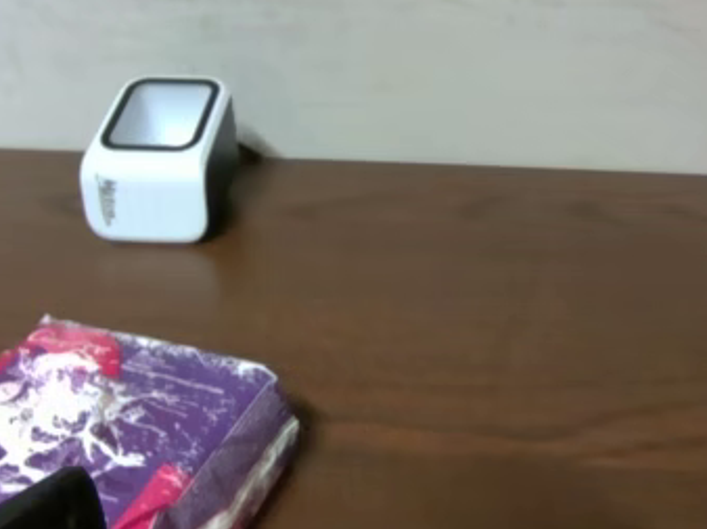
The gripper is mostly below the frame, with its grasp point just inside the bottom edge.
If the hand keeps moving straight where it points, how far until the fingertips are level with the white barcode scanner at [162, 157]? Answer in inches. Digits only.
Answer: 14.9
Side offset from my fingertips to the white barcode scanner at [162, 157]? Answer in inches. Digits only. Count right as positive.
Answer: -7.2
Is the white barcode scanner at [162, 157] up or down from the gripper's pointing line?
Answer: down
